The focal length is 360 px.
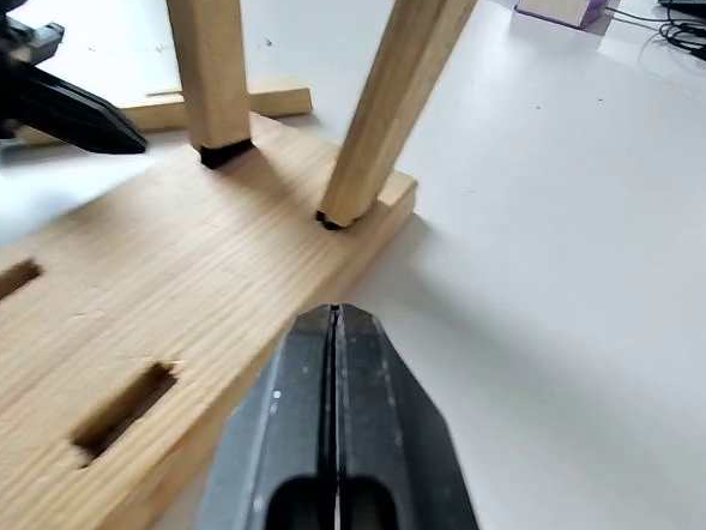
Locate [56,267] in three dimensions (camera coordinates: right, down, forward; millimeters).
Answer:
(-130, 1, 158)

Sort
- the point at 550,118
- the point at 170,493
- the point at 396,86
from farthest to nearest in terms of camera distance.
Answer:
the point at 550,118
the point at 396,86
the point at 170,493

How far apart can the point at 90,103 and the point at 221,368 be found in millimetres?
181

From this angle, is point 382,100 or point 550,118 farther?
point 550,118

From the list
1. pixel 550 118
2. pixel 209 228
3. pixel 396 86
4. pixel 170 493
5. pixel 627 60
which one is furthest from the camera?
pixel 627 60

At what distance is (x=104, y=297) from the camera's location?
0.493ft

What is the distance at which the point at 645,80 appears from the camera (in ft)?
1.356

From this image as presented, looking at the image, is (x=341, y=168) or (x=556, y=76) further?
(x=556, y=76)

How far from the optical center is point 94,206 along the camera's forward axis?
7.33 inches

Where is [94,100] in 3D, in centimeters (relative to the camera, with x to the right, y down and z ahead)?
(-14.9, -9.5, 21.5)

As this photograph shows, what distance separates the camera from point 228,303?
0.152 metres

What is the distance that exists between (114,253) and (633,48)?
619mm

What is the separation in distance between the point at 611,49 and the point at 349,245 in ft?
1.638

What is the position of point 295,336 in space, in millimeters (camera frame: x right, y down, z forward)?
(-13, 16, 78)

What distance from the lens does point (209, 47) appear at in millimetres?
180

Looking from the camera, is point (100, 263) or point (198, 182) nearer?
point (100, 263)

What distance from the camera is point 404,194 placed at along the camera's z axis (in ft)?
0.695

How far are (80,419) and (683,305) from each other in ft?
0.950

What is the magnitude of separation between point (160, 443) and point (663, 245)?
294mm

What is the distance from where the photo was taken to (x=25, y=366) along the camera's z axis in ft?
0.419

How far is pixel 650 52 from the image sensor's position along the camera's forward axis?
1.579 feet

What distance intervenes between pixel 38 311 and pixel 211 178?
105 millimetres

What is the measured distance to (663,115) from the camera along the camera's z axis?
0.360 meters
